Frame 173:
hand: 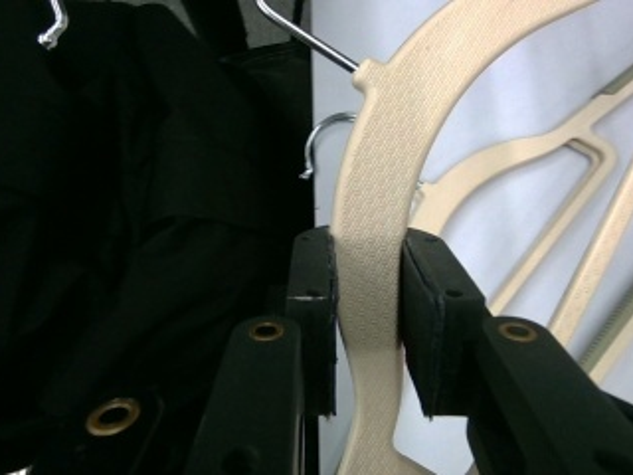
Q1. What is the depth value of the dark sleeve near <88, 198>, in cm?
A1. 32.0 centimetres

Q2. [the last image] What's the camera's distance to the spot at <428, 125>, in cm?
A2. 9.1 centimetres

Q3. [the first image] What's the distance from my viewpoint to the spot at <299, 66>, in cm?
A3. 36.4 centimetres

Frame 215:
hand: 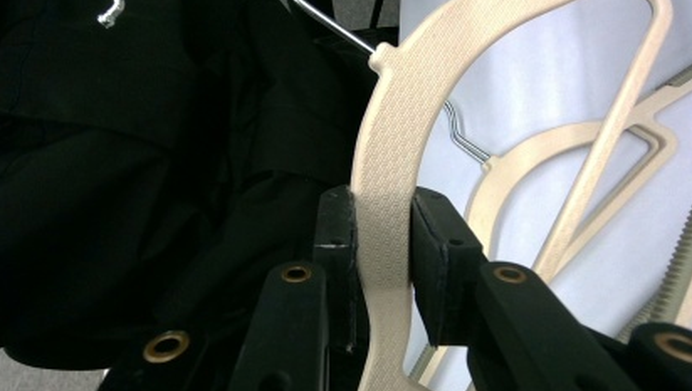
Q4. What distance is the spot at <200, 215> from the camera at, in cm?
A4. 30.5 centimetres

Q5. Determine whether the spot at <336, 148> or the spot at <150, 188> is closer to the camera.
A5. The spot at <150, 188>

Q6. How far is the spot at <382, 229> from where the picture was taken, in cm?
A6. 9.8 centimetres

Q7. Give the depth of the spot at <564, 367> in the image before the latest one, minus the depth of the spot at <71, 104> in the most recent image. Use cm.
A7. -18.3 centimetres

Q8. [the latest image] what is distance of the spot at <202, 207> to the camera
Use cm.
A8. 31.3 centimetres

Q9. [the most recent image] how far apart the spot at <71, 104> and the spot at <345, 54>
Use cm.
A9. 23.2 centimetres

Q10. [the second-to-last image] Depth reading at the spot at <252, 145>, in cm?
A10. 32.3 centimetres

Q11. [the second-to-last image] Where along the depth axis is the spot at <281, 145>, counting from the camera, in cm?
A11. 33.9 centimetres

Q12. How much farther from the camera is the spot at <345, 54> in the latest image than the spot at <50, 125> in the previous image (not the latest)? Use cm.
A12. 7.9 centimetres

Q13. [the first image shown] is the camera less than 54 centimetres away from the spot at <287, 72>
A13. Yes

